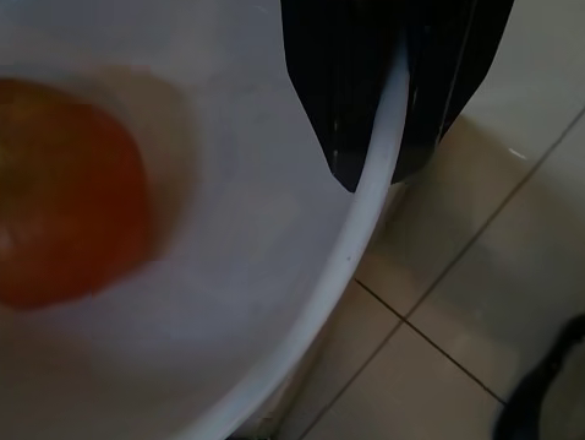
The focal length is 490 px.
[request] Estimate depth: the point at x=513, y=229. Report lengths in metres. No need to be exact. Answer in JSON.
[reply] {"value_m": 0.60}
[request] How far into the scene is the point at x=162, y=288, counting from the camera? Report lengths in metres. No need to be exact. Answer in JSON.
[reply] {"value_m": 0.13}
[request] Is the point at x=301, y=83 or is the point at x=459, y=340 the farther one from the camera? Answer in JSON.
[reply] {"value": "point at x=459, y=340"}
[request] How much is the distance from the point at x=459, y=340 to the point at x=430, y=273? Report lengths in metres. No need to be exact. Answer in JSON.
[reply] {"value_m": 0.09}
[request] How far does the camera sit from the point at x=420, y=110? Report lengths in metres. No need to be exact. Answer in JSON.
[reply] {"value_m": 0.08}
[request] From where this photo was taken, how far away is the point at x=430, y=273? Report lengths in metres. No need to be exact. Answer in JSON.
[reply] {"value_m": 0.63}
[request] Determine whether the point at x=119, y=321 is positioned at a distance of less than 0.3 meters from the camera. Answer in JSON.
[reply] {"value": true}
